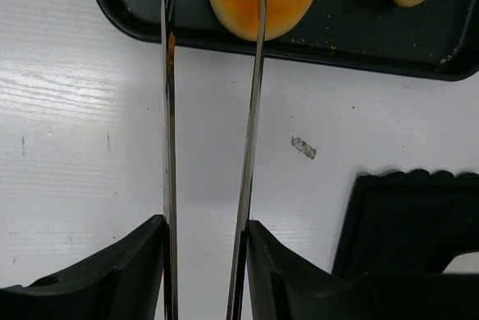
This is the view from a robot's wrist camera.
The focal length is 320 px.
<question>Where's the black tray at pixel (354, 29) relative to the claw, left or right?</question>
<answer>right</answer>
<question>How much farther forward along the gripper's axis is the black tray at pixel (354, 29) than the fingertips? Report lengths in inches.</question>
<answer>7.8</answer>
